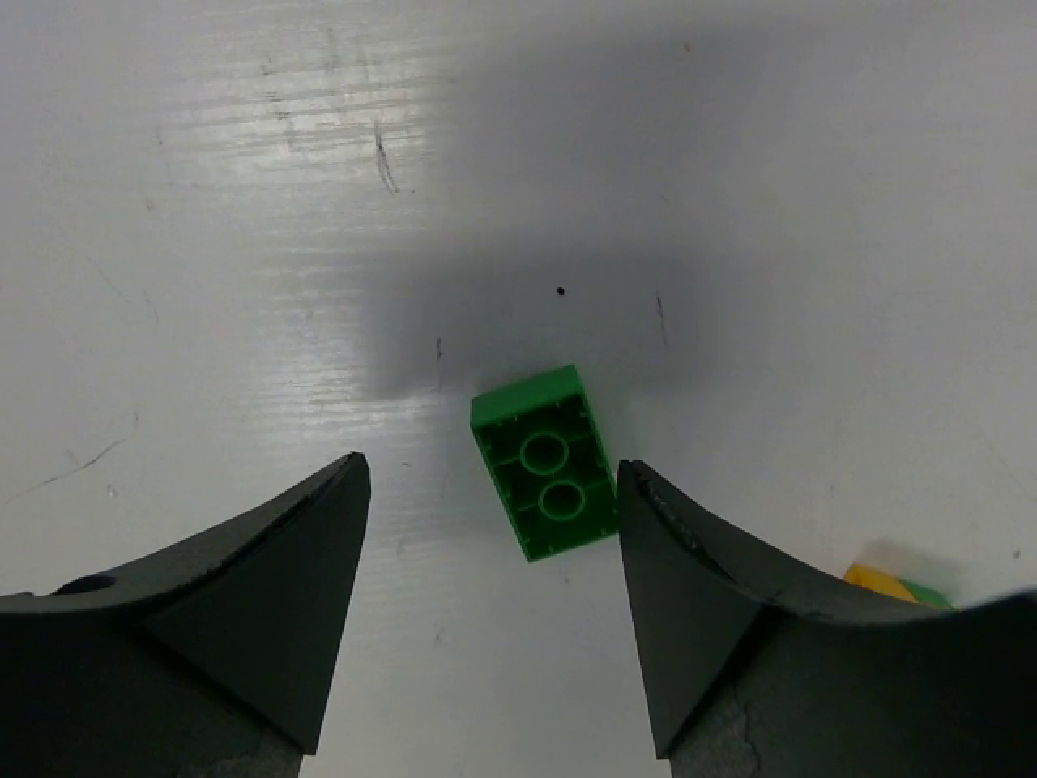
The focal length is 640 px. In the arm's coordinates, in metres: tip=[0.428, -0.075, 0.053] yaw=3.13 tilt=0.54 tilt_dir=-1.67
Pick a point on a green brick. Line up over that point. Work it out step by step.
Green brick: pixel (535, 430)
Going straight down, the gripper lands at: (490, 433)
Offset right in the image ≈ 0.012 m
Offset up in the image ≈ 0.000 m
Image right, in the arm's axes = (cos(yaw), sin(yaw)) = (cos(3.13), sin(3.13)) = (-1.000, 0.012)
Image up, in the arm's axes = (-sin(yaw), cos(yaw)) = (-0.012, -1.000)
Move = offset right · image right + offset up · image up = 0.012 · (-1.000, 0.012) + 0.000 · (-0.012, -1.000) = (-0.012, 0.000) m
New position = tip + move = (0.428, -0.075) + (-0.012, 0.000) = (0.416, -0.075) m
Length of the move = √((-0.012)² + 0.000²) = 0.012 m
Lined up already (within 0.02 m)? 0.012 < 0.02, so yes
